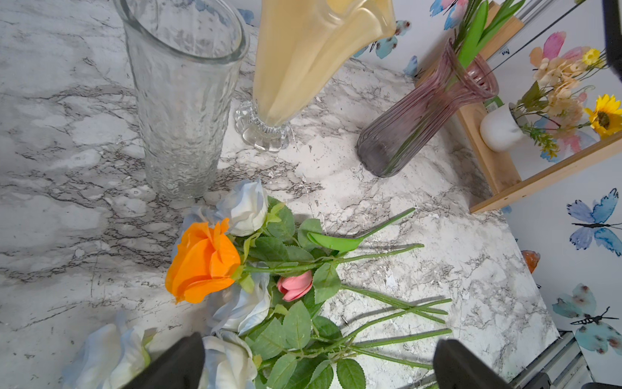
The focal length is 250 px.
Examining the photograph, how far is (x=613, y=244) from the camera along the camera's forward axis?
20.27 inches

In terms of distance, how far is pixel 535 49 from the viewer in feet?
2.05

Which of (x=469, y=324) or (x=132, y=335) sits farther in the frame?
(x=469, y=324)

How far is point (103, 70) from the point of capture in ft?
1.10

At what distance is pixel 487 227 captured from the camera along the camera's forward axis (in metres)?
0.59

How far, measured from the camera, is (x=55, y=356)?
8.34 inches

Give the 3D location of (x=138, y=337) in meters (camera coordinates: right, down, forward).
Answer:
(-0.145, 0.113, 0.208)

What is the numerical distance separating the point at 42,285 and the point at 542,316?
864mm

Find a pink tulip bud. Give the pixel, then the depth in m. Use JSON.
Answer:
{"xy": [295, 284], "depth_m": 0.250}

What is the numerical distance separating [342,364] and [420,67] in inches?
28.86

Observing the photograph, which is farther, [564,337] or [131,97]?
[564,337]

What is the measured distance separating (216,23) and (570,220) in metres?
0.80

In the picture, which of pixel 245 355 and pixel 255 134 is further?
pixel 255 134

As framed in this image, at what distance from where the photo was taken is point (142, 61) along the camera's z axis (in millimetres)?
164

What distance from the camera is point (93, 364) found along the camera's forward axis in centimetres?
17.9

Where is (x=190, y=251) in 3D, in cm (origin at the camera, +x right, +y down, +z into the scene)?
(-8.1, 3.6, 17.0)

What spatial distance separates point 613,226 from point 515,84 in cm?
38.0

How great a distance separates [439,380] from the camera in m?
0.09
